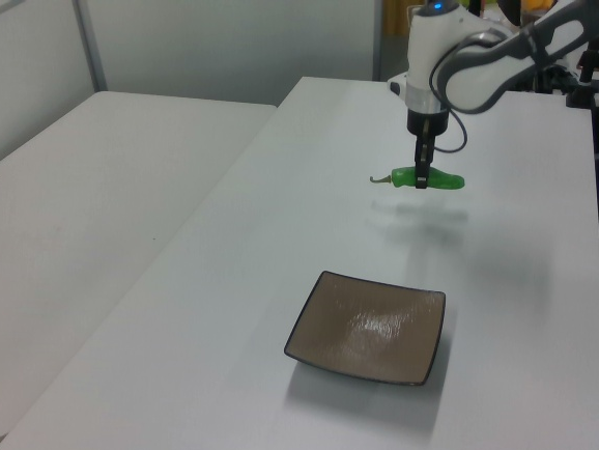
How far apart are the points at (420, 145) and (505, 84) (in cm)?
24.7
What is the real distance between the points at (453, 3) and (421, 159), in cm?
27.5
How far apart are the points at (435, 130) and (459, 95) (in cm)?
17.9
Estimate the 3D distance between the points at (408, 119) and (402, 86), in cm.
6.5
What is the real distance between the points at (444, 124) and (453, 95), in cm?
17.7
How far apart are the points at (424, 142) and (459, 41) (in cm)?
19.9
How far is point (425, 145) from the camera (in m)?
1.19
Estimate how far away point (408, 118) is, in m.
1.18
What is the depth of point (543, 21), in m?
0.90
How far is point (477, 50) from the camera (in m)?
0.98
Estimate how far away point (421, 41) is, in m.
1.05
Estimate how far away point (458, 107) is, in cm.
100.4
